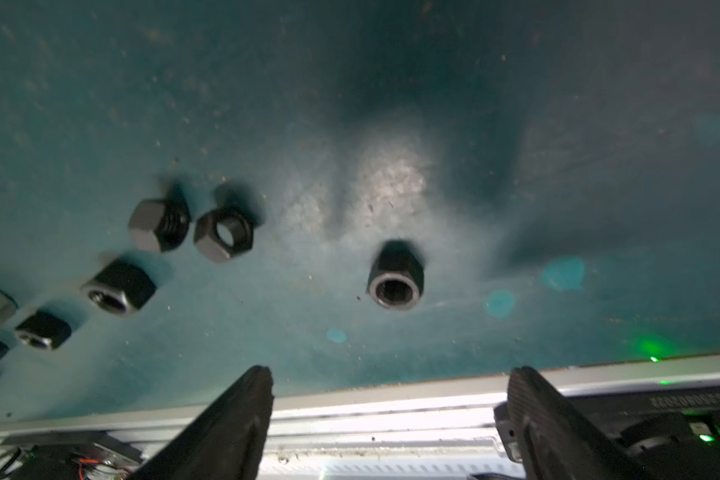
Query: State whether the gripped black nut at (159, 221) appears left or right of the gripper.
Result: Left.
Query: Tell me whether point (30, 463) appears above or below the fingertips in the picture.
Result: Below.
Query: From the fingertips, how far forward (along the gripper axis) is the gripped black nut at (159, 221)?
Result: 1.0 in.
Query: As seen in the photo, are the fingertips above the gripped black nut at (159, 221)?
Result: No.
